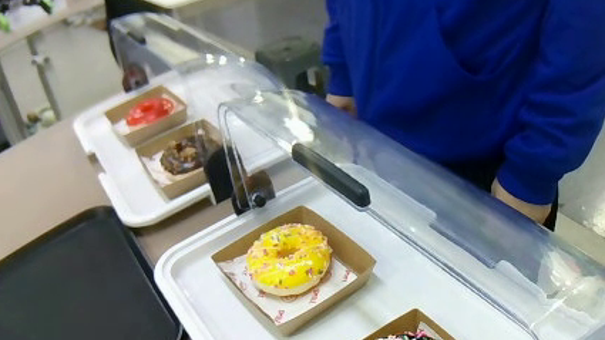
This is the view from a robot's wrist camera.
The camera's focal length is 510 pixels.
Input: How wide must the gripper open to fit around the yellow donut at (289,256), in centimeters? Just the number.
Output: 9.2
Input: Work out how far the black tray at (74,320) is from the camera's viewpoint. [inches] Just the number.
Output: 21.3
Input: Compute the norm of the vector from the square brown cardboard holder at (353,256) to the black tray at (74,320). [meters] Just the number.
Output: 0.350
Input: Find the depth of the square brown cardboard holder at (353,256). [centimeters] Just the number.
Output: 56.1
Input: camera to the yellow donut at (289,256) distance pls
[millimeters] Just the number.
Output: 552
